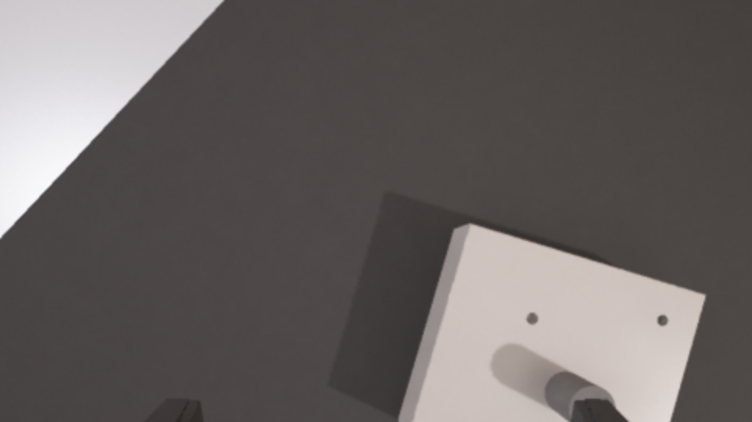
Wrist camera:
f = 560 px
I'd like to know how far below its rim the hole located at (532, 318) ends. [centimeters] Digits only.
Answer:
0.4
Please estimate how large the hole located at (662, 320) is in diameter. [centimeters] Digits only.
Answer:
0.5
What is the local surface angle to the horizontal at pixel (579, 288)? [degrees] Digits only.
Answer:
0
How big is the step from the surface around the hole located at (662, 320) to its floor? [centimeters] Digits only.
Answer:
0.5
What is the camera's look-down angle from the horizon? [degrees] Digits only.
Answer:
85
